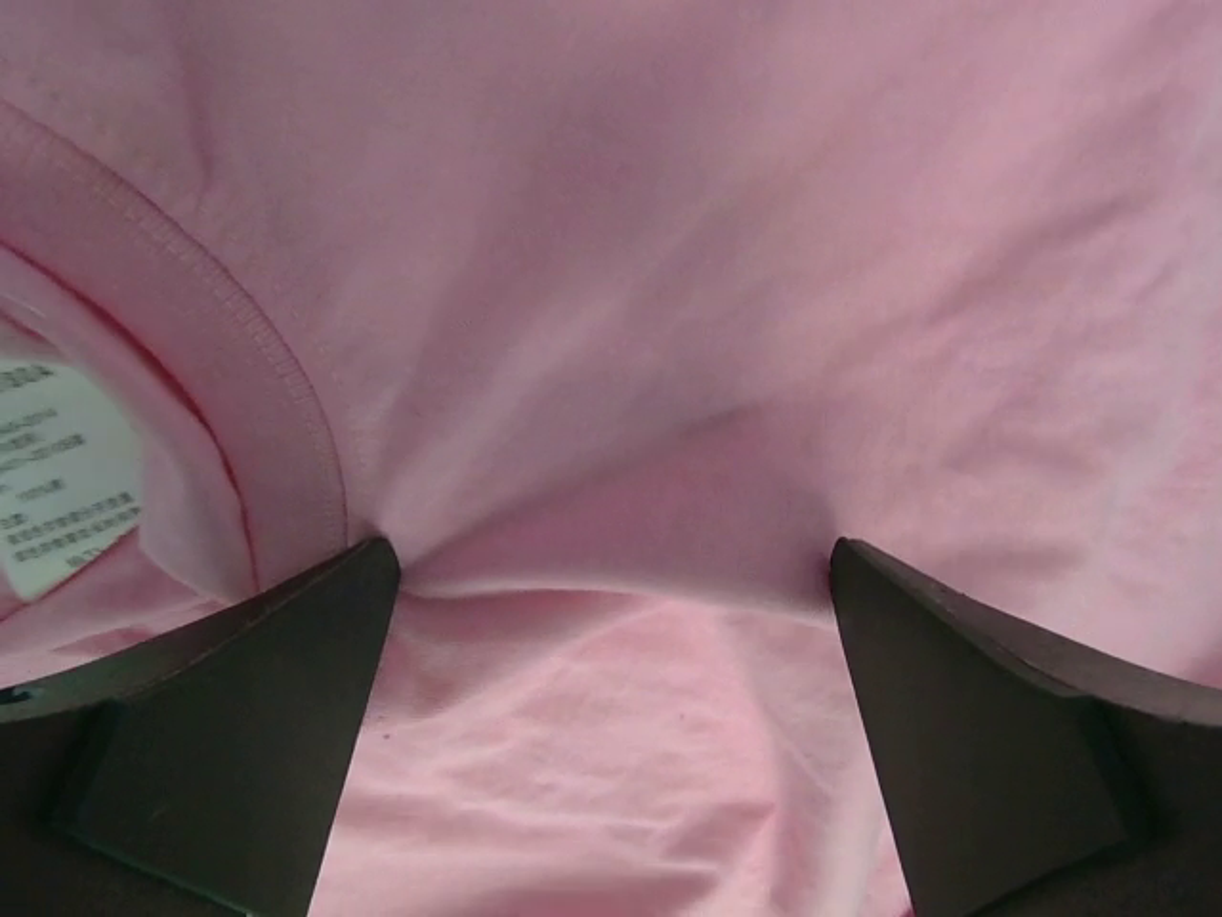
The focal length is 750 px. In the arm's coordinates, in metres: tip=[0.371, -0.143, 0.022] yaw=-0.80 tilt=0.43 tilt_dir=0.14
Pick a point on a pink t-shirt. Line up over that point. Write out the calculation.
Pink t-shirt: at (608, 304)
Going straight down, the gripper lands at: (606, 556)
Gap right in the picture ~ 0.002 m
Gap up in the picture ~ 0.050 m
Picture right, in the arm's axes = (cos(yaw), sin(yaw)) = (cos(-0.80), sin(-0.80)) = (0.697, -0.717)
Picture up, in the arm's axes = (-sin(yaw), cos(yaw)) = (0.717, 0.697)
Move = gap right * picture right + gap up * picture up = 0.002 * (0.697, -0.717) + 0.050 * (0.717, 0.697) = (0.037, 0.033) m
Target = tip + move = (0.371, -0.143) + (0.037, 0.033) = (0.408, -0.110) m
Length of the move = sqrt(0.037**2 + 0.033**2) = 0.050 m
Lined up before the move (within 0.02 m)? 0.050 >= 0.02, so no
